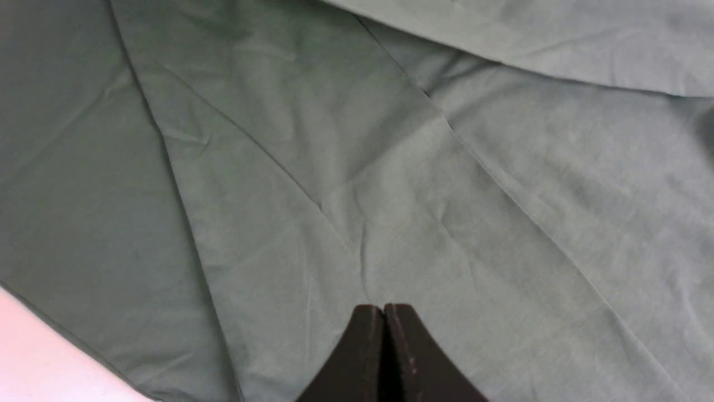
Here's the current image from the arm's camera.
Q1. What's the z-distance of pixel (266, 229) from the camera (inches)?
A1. approximately 11.8in

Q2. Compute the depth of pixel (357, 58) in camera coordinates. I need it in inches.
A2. approximately 13.7in

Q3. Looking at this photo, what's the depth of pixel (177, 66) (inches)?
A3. approximately 13.3in

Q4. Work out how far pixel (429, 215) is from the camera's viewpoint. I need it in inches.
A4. approximately 12.2in

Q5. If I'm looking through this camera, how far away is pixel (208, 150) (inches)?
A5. approximately 12.5in

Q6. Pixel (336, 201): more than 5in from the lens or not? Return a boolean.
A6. true

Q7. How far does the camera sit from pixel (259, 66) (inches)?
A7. approximately 13.4in

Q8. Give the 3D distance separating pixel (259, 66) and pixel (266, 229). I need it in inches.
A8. approximately 4.6in

